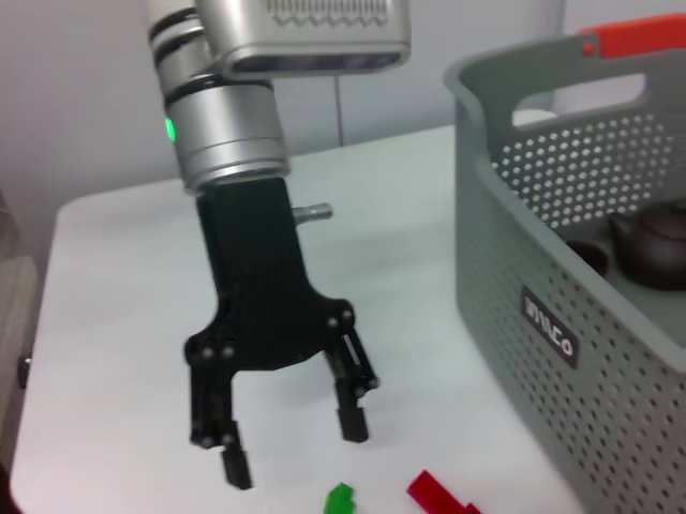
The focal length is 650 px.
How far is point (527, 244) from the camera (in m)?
0.36
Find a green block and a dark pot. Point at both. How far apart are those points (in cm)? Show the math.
Green block: at (340, 497), depth ≈ 38.9 cm
Dark pot: at (654, 245), depth ≈ 50.7 cm
Offset in the image plane ≈ 28.5 cm
Depth offset = 50.7 - 38.9 = 11.8 cm
Distance = √(offset in the image plane² + depth offset²) = √(28.5² + 11.8²) = 30.8 cm
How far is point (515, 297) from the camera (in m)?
0.40
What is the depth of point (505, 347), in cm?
43.2
